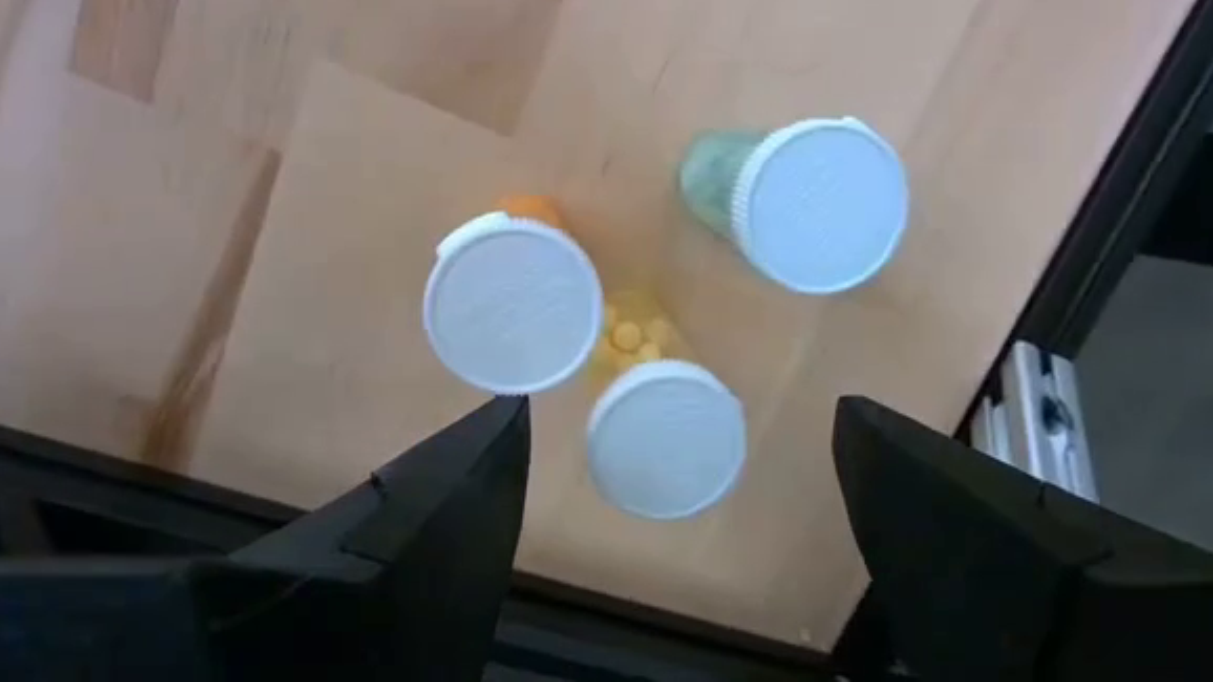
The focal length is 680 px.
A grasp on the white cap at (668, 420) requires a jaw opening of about three centimetres.
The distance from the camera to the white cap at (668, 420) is twelve centimetres.
